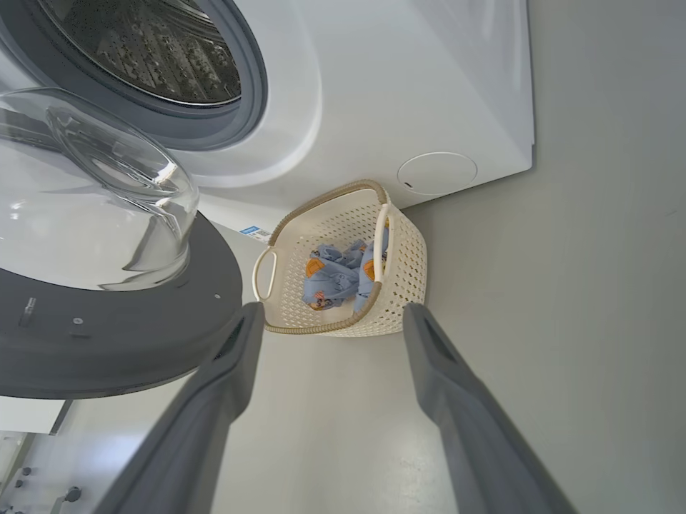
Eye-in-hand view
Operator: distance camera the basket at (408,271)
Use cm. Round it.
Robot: Around 48 cm
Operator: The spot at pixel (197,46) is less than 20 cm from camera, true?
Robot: No
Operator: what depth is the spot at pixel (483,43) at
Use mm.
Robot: Around 389 mm
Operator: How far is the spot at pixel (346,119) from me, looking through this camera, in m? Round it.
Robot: Around 0.41 m
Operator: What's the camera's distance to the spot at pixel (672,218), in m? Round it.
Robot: Around 0.35 m
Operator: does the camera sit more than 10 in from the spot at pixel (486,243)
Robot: Yes
